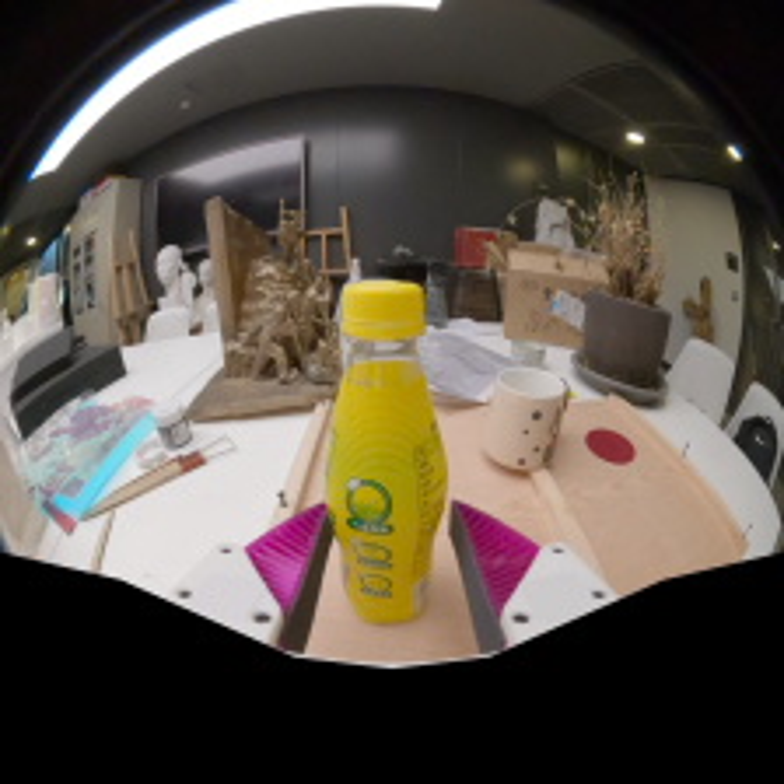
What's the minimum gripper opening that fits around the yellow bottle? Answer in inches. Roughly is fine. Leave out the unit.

2

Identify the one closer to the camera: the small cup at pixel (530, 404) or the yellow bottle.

yellow bottle

